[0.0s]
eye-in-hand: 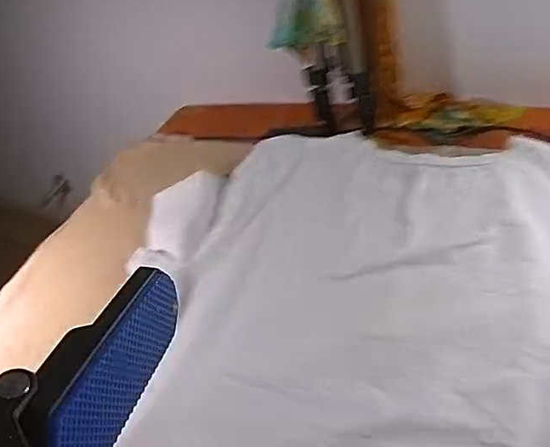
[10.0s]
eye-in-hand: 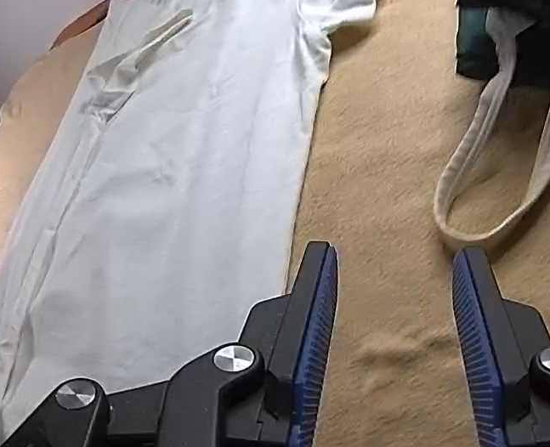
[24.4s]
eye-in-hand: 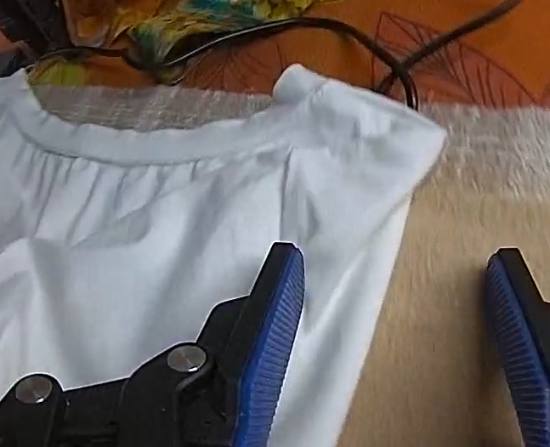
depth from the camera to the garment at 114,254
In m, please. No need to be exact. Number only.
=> 0.15
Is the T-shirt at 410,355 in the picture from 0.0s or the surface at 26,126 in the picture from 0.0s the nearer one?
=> T-shirt at 410,355 in the picture from 0.0s
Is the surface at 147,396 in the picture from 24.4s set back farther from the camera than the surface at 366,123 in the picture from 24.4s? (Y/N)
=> N
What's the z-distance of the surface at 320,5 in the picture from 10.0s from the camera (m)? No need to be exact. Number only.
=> 0.32
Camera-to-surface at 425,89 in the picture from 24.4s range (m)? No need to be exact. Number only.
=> 0.16
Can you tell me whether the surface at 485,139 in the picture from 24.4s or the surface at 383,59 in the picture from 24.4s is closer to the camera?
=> surface at 485,139 in the picture from 24.4s
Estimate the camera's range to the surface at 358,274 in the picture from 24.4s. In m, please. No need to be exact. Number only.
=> 0.13
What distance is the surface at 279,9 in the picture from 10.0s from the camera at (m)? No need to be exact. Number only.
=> 0.35
